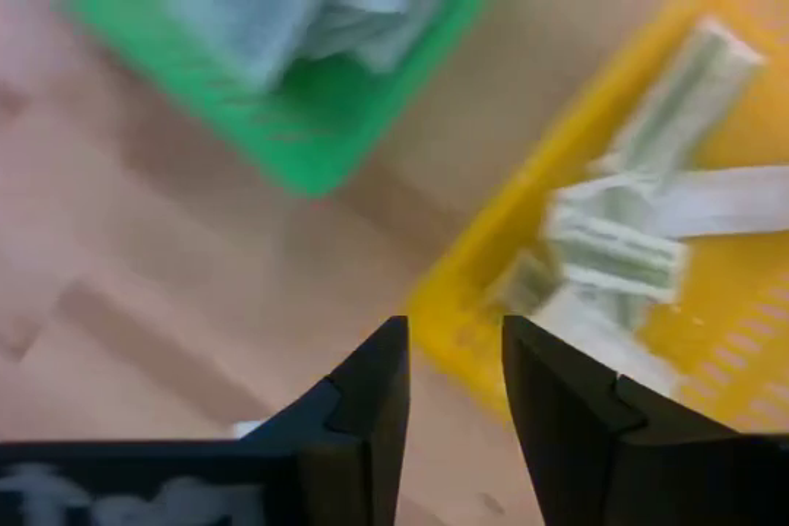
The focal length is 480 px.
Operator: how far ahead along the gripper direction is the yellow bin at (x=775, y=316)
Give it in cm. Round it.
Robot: 5
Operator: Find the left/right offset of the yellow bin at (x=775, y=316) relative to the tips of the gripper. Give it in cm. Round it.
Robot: 11 right
